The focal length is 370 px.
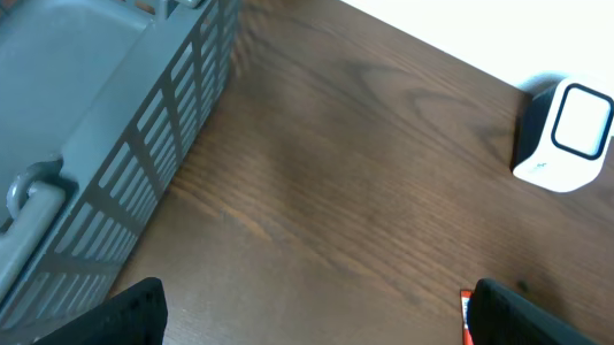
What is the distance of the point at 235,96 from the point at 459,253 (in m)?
0.33

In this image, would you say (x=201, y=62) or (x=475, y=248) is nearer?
(x=201, y=62)

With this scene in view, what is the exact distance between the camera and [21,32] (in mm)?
414

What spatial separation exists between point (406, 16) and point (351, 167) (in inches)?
9.33

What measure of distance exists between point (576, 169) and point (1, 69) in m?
0.67

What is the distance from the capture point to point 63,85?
407 millimetres

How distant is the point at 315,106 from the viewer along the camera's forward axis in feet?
1.55

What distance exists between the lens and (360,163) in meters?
0.46

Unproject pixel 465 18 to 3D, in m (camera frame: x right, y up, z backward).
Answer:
(0.209, 0.203, -0.484)

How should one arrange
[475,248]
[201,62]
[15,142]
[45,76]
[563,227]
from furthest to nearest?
1. [563,227]
2. [475,248]
3. [45,76]
4. [15,142]
5. [201,62]

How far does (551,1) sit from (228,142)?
40.8 cm

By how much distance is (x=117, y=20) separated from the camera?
44.0 cm

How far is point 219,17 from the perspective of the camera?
0.834 feet

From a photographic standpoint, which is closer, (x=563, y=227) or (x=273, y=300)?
(x=273, y=300)

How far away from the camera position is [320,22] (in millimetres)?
516

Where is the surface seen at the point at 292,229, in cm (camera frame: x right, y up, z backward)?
(-1.6, -6.4, -42.0)

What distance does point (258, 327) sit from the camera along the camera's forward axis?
15.08 inches
